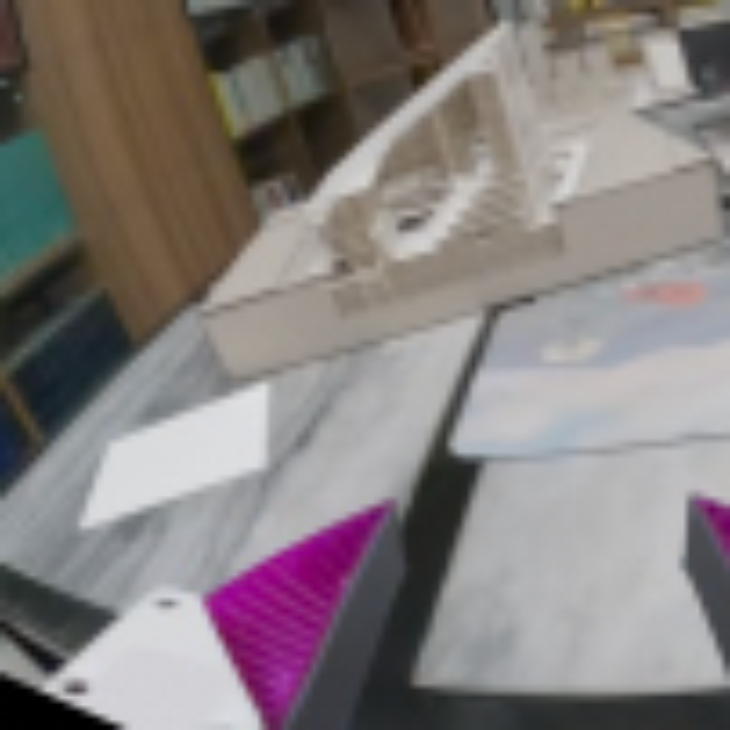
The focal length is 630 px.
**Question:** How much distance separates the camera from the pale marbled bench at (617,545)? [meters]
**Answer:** 0.320 meters

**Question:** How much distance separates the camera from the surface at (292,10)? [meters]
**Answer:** 2.730 meters

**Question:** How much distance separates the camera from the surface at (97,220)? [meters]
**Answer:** 1.613 meters

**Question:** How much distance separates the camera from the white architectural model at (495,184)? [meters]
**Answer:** 0.554 meters

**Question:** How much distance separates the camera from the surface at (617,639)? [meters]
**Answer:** 0.271 meters

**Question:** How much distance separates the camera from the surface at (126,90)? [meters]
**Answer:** 1.696 meters

